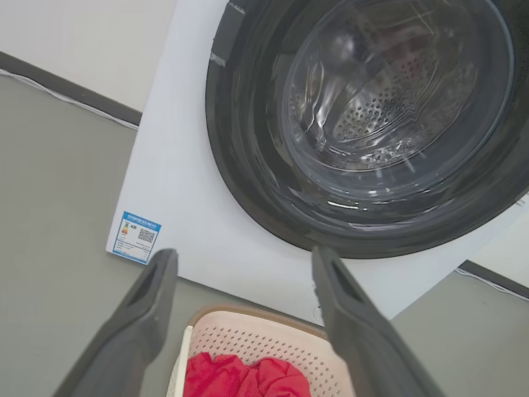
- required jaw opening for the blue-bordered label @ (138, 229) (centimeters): 7.1
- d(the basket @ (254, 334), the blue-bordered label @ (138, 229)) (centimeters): 27.8
